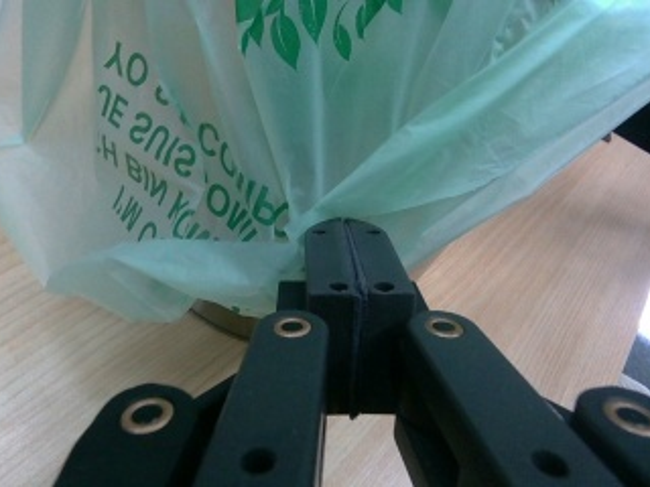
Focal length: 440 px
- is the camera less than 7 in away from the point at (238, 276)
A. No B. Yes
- B
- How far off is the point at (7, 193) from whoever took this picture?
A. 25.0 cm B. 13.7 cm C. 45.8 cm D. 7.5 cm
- B
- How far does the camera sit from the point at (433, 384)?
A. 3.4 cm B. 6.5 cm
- B
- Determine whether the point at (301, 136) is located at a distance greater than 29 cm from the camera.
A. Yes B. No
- B
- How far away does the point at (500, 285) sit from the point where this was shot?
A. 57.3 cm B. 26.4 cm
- B
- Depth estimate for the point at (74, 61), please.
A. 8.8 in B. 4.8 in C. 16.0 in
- B
